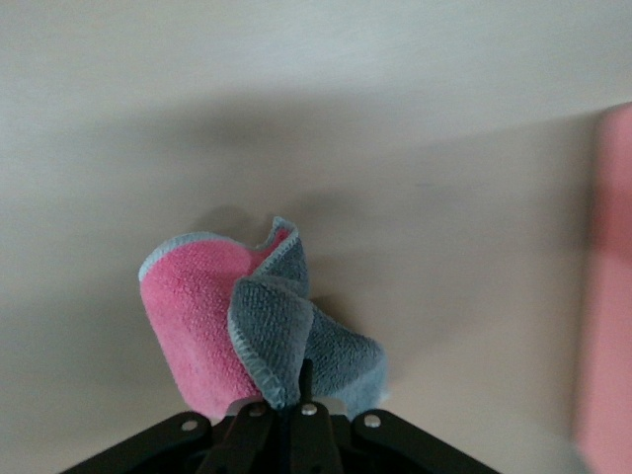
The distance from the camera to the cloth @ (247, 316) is 14 cm.
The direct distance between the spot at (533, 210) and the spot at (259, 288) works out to 20 cm.
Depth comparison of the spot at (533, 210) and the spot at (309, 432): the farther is the spot at (533, 210).
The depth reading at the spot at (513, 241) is 27 cm.
